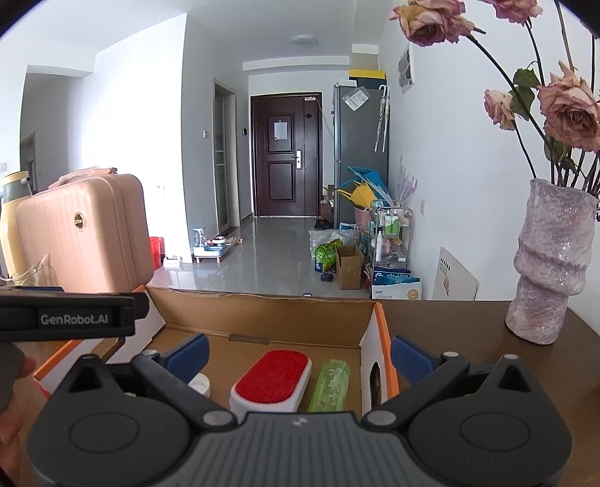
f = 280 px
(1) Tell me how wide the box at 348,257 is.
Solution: approximately 19.2 cm
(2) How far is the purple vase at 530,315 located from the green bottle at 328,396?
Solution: approximately 33.5 cm
